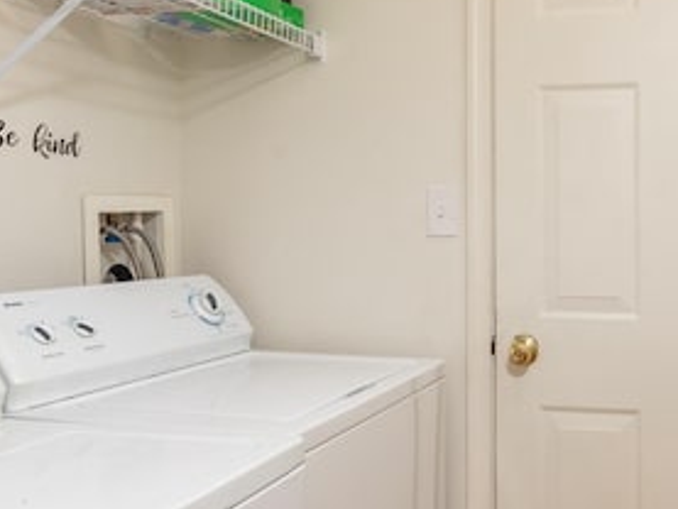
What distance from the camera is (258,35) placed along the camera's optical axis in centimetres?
239

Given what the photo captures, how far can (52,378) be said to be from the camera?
165 cm

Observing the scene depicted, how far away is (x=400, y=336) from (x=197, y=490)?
1291 millimetres

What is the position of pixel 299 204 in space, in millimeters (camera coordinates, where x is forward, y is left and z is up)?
(2484, 95, 122)

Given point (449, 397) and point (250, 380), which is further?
point (449, 397)

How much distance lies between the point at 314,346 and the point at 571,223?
0.68 meters

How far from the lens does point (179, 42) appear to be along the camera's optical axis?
8.39ft

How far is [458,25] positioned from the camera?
235 cm

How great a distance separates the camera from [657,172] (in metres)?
2.20

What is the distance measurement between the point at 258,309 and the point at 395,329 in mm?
357

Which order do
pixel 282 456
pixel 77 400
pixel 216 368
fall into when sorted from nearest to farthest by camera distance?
pixel 282 456 → pixel 77 400 → pixel 216 368

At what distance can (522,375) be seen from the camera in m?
2.30

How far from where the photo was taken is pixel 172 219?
99.6 inches

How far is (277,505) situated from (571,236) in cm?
116

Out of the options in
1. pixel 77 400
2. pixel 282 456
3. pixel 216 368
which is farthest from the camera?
pixel 216 368

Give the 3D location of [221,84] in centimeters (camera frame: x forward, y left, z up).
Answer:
(255, 29, 42)

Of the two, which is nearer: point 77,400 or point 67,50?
point 77,400

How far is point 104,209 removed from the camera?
2.24 metres

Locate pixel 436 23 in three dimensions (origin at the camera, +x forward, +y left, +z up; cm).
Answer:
(237, -23, 54)

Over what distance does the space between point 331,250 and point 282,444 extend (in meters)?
1.10

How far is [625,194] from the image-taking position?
2.23 metres

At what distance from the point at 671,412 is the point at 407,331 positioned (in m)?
0.63
